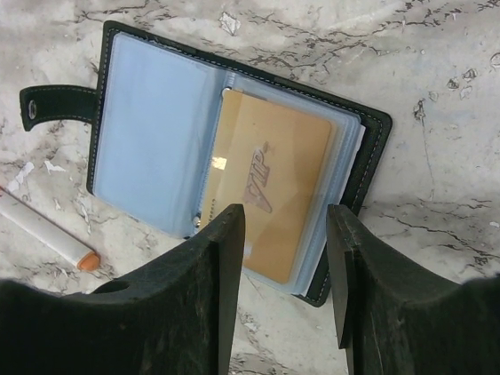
The black card holder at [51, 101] lies roughly 15.3cm from the fingertips.
